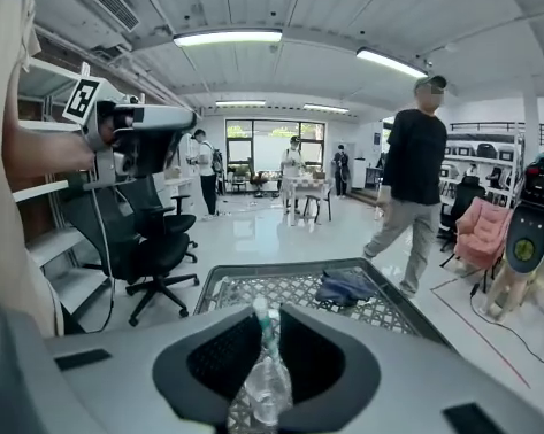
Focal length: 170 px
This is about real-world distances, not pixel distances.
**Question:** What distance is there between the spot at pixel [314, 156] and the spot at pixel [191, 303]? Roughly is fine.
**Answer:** About 18 ft, straight-line.

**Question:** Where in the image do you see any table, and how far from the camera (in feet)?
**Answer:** [297, 278], 2 ft

